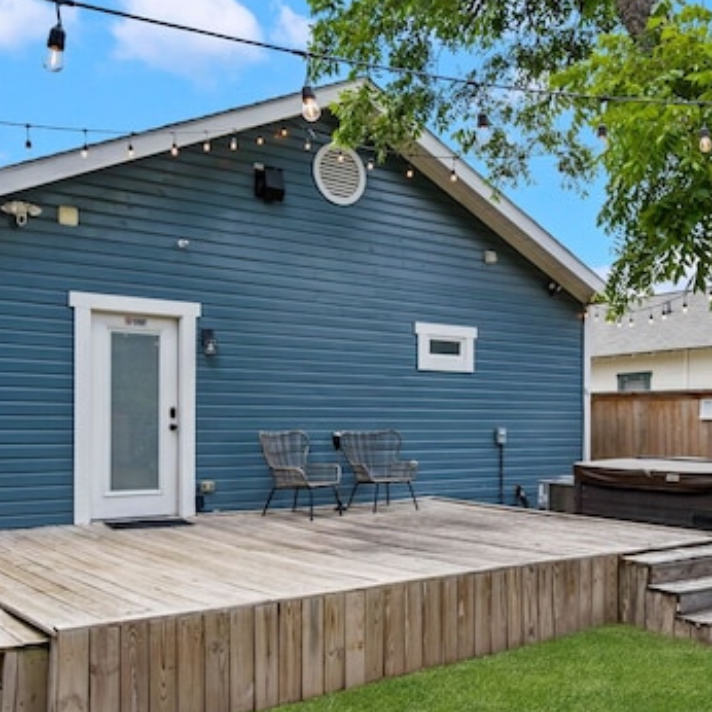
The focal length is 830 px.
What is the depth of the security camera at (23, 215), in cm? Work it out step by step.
Edges: (0, 209), (41, 209)
True size ≈ 31.5 cm
Size in the image = 41 - 0 = 41 px
Depth = focal length · true size / size in the image = 830 · 31.5 / 41 = 637.7 cm
